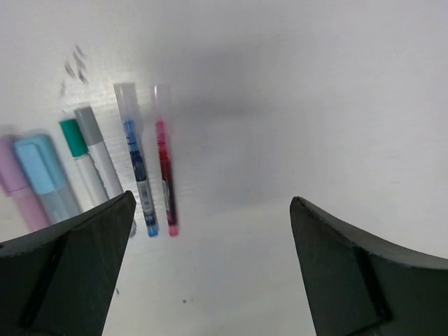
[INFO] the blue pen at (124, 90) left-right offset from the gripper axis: left 7.7 cm
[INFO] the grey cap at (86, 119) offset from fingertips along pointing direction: 9.2 cm
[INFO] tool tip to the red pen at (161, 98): 12.5 cm
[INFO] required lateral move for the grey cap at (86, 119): left
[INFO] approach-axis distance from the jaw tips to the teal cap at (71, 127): 8.3 cm
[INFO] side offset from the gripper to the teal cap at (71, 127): left 11.8 cm
